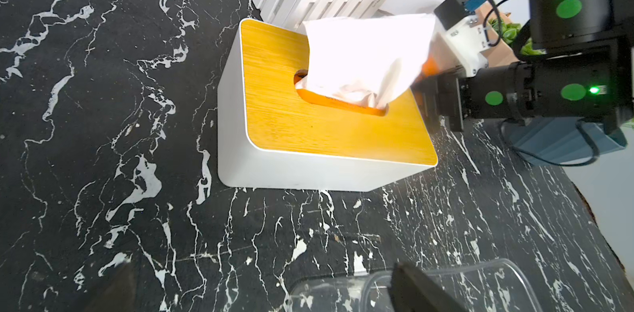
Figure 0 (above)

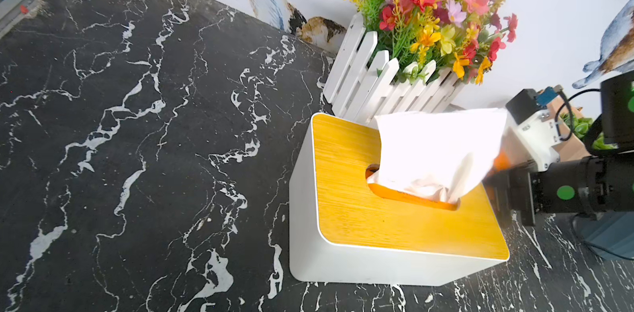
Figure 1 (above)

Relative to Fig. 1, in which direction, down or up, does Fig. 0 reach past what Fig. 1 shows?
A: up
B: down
B
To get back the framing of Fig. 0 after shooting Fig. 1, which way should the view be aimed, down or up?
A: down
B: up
A
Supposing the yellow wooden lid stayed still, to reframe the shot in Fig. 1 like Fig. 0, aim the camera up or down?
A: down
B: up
A
